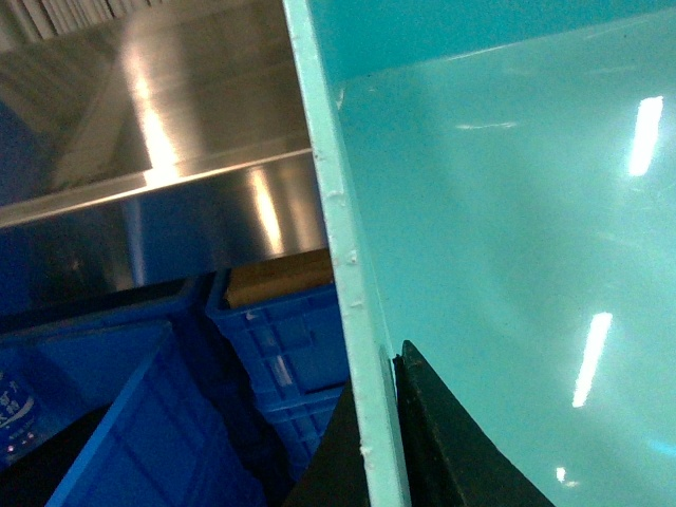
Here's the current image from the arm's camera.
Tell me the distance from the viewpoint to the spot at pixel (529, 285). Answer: 0.157 meters
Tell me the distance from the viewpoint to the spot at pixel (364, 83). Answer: 0.186 meters
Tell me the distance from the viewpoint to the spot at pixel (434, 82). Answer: 0.171 meters
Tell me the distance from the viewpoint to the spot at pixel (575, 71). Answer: 0.168 meters
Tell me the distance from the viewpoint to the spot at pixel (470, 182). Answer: 0.163 meters
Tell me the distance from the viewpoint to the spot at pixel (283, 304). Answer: 0.488 meters
